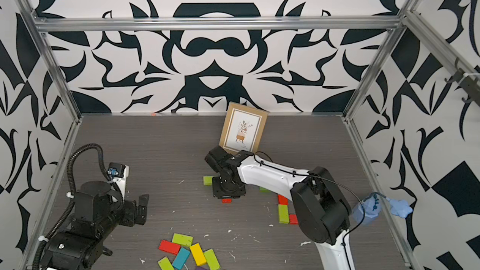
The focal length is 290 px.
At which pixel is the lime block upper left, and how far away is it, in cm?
(187, 240), 88.0 cm
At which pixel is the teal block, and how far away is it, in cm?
(182, 256), 85.3 cm
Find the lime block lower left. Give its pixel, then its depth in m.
(166, 265), 0.836 m
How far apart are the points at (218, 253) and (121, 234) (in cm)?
30.6
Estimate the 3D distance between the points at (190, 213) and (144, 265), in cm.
21.4
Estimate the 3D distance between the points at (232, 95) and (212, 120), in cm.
13.5
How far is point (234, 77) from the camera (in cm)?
113.7
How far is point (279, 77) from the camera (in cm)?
113.8
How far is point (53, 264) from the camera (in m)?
0.483
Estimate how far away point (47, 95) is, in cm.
105.9
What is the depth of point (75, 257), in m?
0.487
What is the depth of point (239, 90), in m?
1.181
